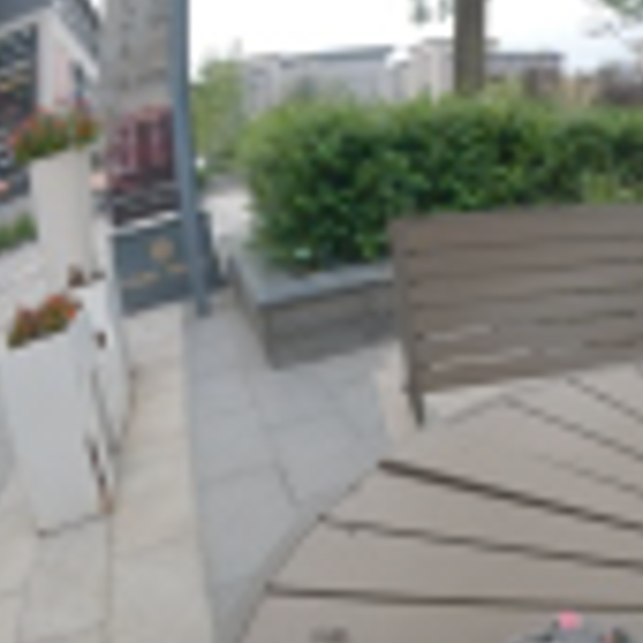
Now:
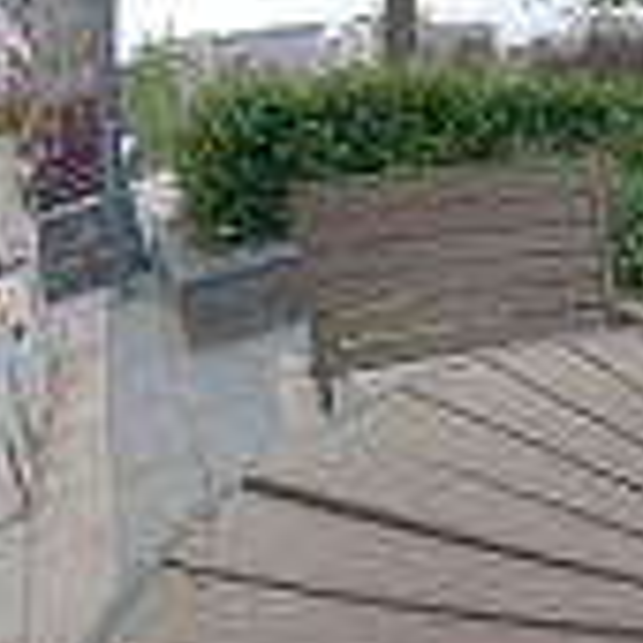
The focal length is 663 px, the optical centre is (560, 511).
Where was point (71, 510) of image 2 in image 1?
[153, 511]
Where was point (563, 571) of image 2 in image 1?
[631, 531]
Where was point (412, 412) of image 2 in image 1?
[511, 418]
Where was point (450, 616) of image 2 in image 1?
[548, 558]
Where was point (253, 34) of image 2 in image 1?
[320, 56]
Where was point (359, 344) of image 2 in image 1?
[445, 366]
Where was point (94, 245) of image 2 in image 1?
[169, 261]
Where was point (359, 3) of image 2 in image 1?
[427, 31]
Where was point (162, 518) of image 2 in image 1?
[245, 520]
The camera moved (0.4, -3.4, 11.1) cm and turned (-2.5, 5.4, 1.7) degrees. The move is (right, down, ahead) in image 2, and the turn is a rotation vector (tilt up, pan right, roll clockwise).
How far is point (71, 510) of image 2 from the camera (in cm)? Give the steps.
In image 1: (153, 511)
Lens distortion: too large to triangulate
Estimated depth ≈ 166.9 cm
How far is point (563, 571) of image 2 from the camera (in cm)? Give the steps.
In image 1: (631, 531)
Lens distortion: small
With the camera's turn undone = (631, 531) rotated by (2.5, -5.4, -1.7) degrees = (568, 501)
Parallax in y = 501 − 571 = -70 px
Pixels from centre = 501 − 511 = -10 px
Depth = (focal length × move down − pixels from centre × move ahead) / parallax = (663 × (-3.4) − (-10) × 11.1) / (-70) = (-2254.2 − (-111)) / (-70) = -2143.2 / (-70) = 30.6 cm
